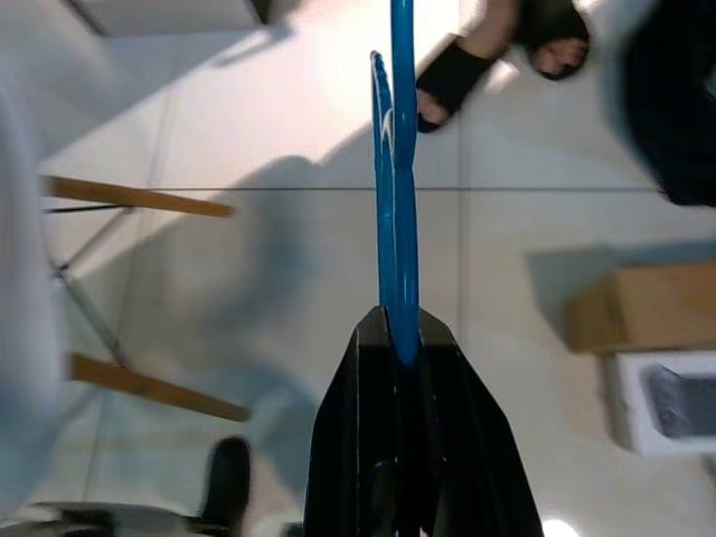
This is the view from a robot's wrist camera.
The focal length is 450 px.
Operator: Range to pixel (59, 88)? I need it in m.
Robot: 0.926 m, roughly.
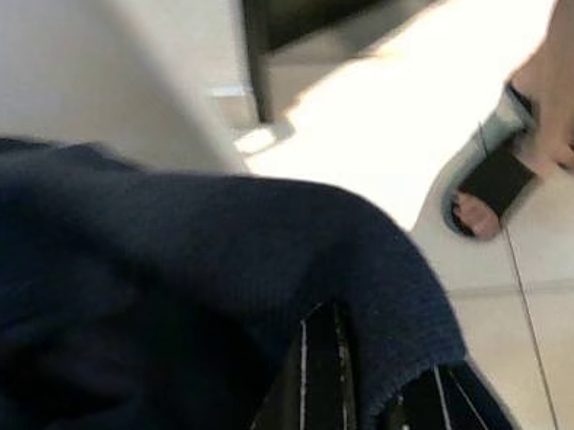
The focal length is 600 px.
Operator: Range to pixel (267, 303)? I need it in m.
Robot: 0.104 m, roughly.
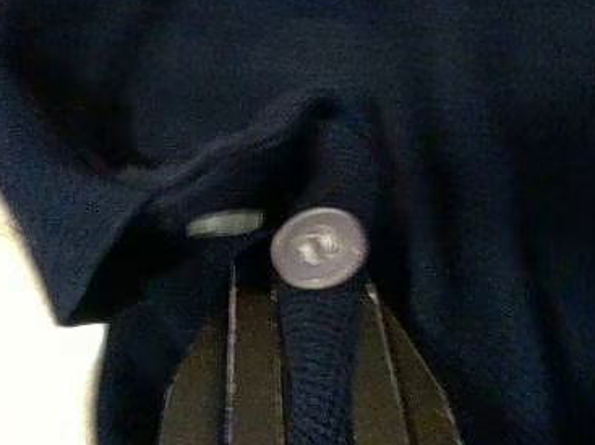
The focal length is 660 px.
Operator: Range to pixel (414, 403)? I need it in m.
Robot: 0.071 m, roughly.
